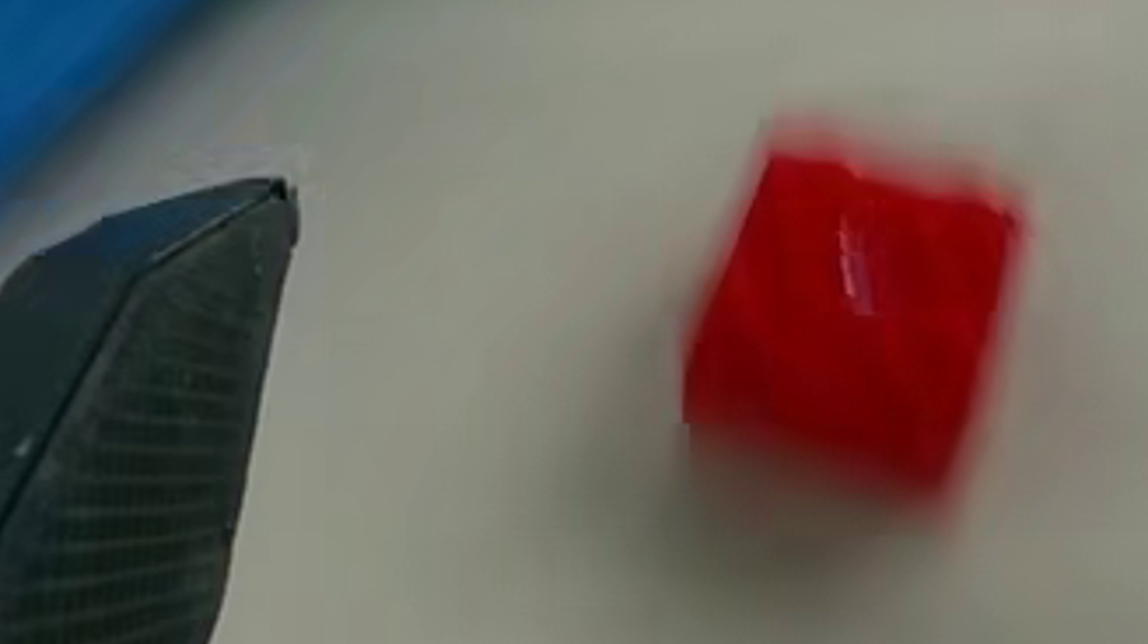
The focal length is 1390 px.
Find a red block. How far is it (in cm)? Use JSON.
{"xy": [845, 337], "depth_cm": 14.4}
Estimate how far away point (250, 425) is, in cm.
9.0
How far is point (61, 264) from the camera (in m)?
0.077
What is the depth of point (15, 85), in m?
0.161
